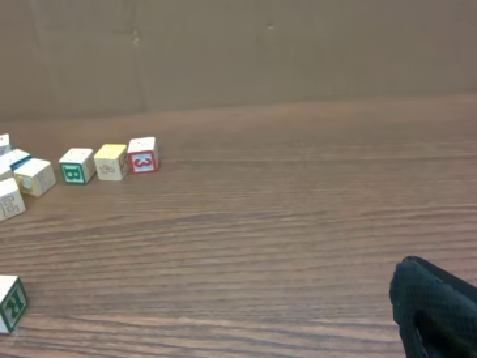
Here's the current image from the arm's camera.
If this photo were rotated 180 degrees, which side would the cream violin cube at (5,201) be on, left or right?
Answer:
Right.
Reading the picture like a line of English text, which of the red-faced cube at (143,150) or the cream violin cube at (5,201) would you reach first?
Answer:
The cream violin cube.
